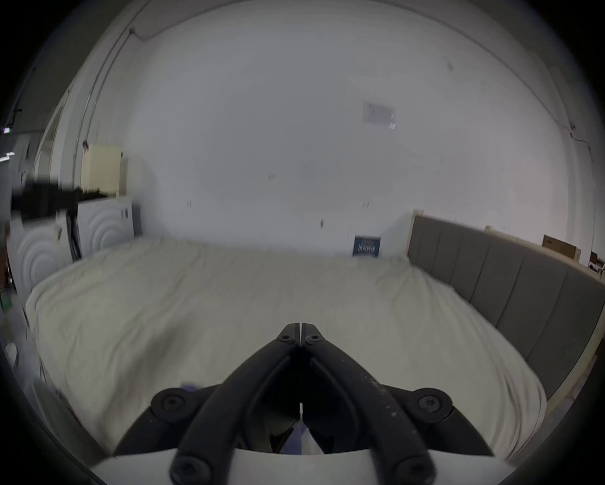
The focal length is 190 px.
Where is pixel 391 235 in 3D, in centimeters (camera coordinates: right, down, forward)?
(60.1, -5.1, 115.6)

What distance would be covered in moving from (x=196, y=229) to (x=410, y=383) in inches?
57.10

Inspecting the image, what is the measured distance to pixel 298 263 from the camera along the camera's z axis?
92.1cm

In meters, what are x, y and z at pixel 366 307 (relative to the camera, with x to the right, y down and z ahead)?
(0.204, 0.208, 0.547)

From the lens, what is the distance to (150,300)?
1.482 feet

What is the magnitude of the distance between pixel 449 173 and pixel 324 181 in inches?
37.49

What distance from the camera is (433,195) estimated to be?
1069 millimetres

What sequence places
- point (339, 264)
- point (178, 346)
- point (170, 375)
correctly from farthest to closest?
point (339, 264) → point (178, 346) → point (170, 375)

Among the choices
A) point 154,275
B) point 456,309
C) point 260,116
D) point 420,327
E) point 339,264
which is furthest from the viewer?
point 260,116

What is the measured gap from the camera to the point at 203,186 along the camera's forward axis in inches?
45.70

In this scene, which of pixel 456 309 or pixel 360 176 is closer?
pixel 456 309

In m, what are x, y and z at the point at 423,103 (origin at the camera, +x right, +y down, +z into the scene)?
(0.884, -1.021, 0.910)

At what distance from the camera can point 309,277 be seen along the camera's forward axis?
0.76 metres

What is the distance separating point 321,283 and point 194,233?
105.6 centimetres

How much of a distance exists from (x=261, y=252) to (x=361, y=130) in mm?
995

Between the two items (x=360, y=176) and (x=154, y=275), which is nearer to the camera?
(x=154, y=275)

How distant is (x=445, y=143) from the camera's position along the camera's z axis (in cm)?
96.5

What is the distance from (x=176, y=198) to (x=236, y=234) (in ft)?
1.93

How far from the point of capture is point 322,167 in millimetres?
1093

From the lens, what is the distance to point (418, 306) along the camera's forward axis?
53.0cm

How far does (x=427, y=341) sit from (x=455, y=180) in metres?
1.27

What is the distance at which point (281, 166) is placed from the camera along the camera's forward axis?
1105 mm

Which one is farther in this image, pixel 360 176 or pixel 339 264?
pixel 360 176
